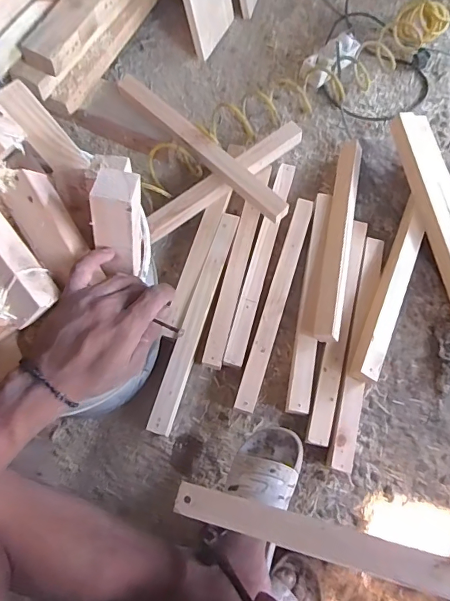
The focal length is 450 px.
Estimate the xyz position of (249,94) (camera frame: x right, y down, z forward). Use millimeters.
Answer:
(55, -468, 1018)

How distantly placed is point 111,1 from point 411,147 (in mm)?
663

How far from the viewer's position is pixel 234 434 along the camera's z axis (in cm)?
77.6

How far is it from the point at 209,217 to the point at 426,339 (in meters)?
0.472

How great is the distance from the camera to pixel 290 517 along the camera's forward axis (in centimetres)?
49.3

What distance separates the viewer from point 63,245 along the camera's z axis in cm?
40.8

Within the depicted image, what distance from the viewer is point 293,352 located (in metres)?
0.824

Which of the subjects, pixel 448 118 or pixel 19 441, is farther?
pixel 448 118

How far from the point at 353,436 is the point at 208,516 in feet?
1.088

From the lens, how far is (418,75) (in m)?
1.062

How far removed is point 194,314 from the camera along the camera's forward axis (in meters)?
0.816

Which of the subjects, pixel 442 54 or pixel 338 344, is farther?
pixel 442 54

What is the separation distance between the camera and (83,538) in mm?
480

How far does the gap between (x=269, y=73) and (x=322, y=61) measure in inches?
4.80

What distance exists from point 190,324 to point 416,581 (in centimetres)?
50.0

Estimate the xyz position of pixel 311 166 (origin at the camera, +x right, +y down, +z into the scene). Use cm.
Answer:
(18.9, -29.2, 97.5)

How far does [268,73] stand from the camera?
3.451ft

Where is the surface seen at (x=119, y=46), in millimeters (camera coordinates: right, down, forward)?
(-235, -567, 999)

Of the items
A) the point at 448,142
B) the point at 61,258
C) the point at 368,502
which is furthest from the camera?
the point at 448,142

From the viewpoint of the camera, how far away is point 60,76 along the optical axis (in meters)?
0.868

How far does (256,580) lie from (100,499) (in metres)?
0.281

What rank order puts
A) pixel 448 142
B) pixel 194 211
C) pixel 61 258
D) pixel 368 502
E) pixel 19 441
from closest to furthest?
pixel 19 441 → pixel 61 258 → pixel 368 502 → pixel 194 211 → pixel 448 142

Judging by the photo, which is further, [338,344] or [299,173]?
[299,173]
